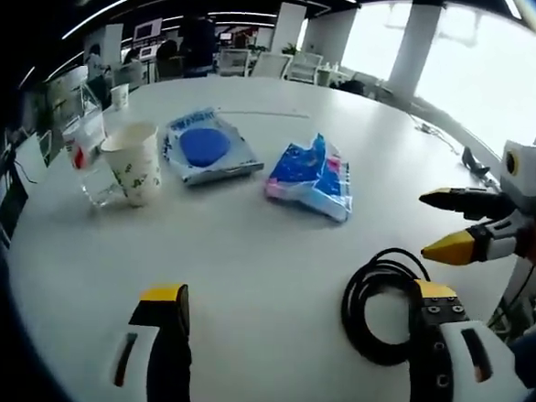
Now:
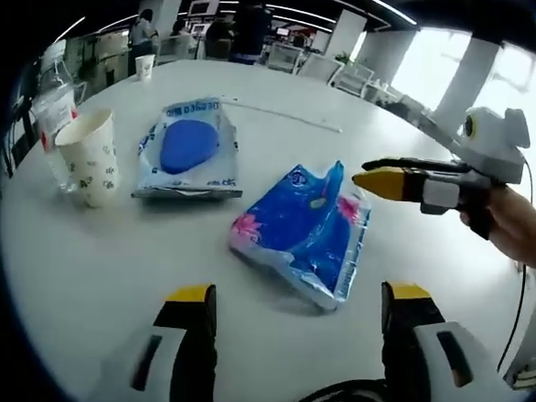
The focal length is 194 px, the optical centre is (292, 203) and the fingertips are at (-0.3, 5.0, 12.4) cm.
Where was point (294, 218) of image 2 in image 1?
[301, 173]
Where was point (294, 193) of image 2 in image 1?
[295, 161]
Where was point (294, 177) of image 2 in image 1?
[290, 151]
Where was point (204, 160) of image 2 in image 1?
[224, 153]
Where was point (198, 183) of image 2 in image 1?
[231, 165]
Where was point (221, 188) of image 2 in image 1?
[249, 164]
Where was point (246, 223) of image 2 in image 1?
[274, 181]
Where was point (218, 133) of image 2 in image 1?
[224, 134]
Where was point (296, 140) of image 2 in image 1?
[281, 129]
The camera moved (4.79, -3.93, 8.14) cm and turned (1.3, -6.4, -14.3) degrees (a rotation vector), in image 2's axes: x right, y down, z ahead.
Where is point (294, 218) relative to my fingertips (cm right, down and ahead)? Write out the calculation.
In image 1: (301, 173)
Lens distortion: small
With the camera's turn undone = (301, 173) rotated by (-1.3, 6.4, 14.3) degrees = (329, 183)
Disparity in x = 329 − 294 = 35 px
Pixels from centre = 329 − 292 = 37 px
Depth = (focal length × move right − pixels from centre × move ahead) / disparity = (194 × 4.79 − 37 × 8.14) / 35 = (929.26 − 301.18) / 35 = 628.08 / 35 = 17.9 cm
Right of the camera = (x − centre x) × depth / focal length = (294 − 292) × 17.9 / 194 = 0.2 cm
Down from the camera = (y − centre y) × depth / focal length = (218 − 203) × 17.9 / 194 = 1.4 cm
Offset = (right, down, depth) − fingertips = (0.2, 1.4, 17.9) − (-0.3, 5.0, 12.4) = (0.5, -3.6, 5.5) cm
Between the fingers? no
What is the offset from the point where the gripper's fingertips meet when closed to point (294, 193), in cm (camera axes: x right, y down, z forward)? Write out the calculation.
In image 1: (295, 161)
Lens distortion: small
With the camera's turn undone = (295, 161) rotated by (-1.3, 6.4, 14.3) degrees = (326, 170)
Disparity in x = 326 − 294 = 32 px
Pixels from centre = 326 − 292 = 34 px
Depth = (focal length × move right − pixels from centre × move ahead) / disparity = (194 × 4.79 − 34 × 8.14) / 32 = (929.26 − 276.76) / 32 = 652.5 / 32 = 20.4 cm
Right of the camera = (x − centre x) × depth / focal length = (294 − 292) × 20.4 / 194 = 0.2 cm
Down from the camera = (y − centre y) × depth / focal length = (193 − 203) × 20.4 / 194 = -1.1 cm
Offset = (right, down, depth) − fingertips = (0.2, -1.1, 20.4) − (-0.3, 5.0, 12.4) = (0.5, -6.1, 8.0) cm
Between the fingers? no
